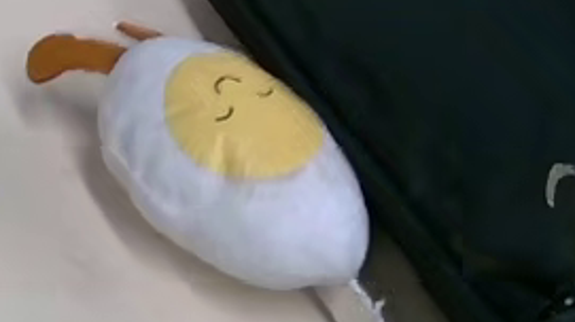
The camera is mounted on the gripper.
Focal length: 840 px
Measured along its longest side, the plush egg toy is about 9 cm.
The breadth of the plush egg toy is about 6 cm.
The plush egg toy is at a depth of 23 cm.
